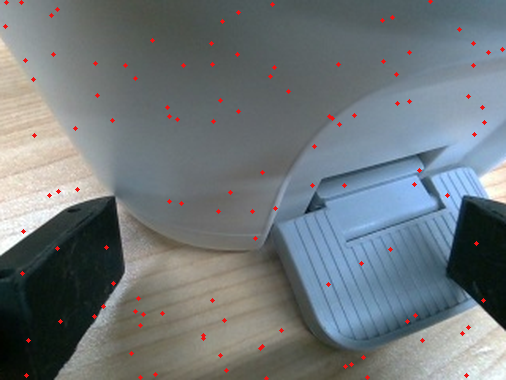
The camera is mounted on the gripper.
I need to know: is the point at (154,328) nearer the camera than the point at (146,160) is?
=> No
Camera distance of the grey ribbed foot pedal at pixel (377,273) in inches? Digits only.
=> 3.5
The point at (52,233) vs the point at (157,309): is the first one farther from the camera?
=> No
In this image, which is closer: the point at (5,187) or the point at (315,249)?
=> point at (315,249)
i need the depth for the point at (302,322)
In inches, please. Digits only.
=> 4.0
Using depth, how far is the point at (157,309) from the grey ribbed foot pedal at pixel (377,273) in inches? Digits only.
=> 2.4
